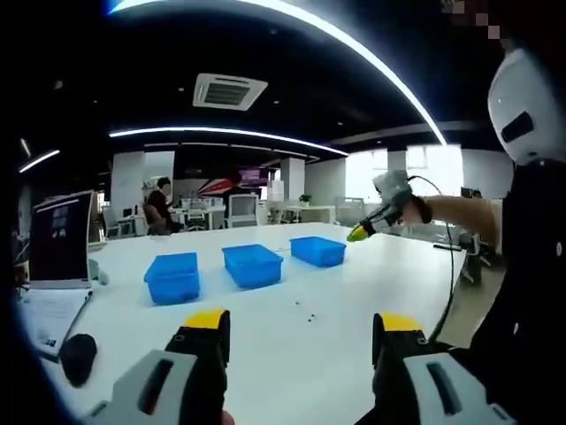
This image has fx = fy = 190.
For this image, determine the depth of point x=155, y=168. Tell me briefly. From the viewpoint of this photo, point x=155, y=168 is 3.00 meters away.
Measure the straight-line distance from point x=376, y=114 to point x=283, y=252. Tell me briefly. Measured point to point, point x=376, y=114 and point x=283, y=252 are 3.43 meters apart.
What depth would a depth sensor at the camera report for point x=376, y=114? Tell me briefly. Point x=376, y=114 appears at a camera distance of 2.78 meters.
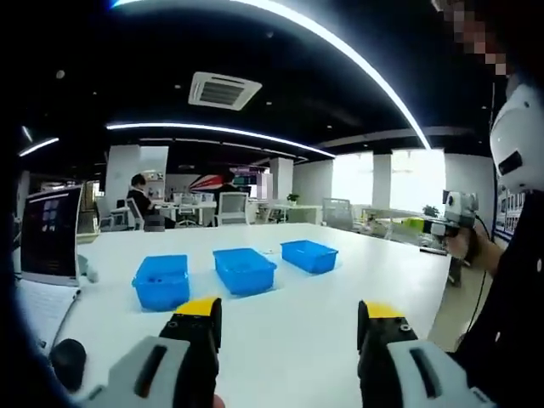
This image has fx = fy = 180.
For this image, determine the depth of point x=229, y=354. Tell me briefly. From the viewpoint of this photo, point x=229, y=354 is 0.19 meters away.
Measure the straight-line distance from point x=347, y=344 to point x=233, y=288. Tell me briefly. Measured point to point, point x=347, y=344 and point x=233, y=288 are 0.25 meters apart.
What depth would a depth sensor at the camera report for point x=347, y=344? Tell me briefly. Point x=347, y=344 appears at a camera distance of 0.21 meters.
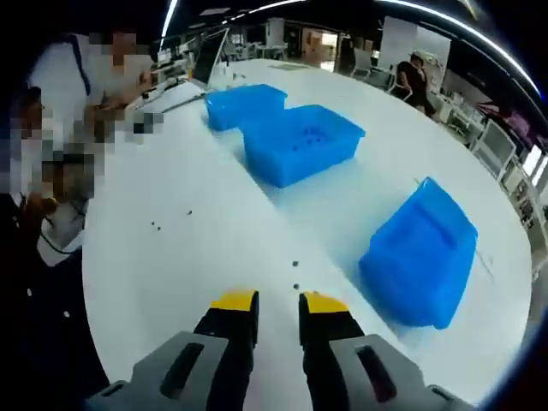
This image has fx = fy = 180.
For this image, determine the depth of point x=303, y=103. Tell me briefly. From the viewpoint of this photo, point x=303, y=103 is 0.44 meters away.
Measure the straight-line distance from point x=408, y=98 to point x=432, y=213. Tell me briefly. Measured point to point, point x=408, y=98 and point x=432, y=213 are 2.49 meters apart.
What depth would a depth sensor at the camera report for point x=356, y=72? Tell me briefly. Point x=356, y=72 appears at a camera distance of 2.06 meters.
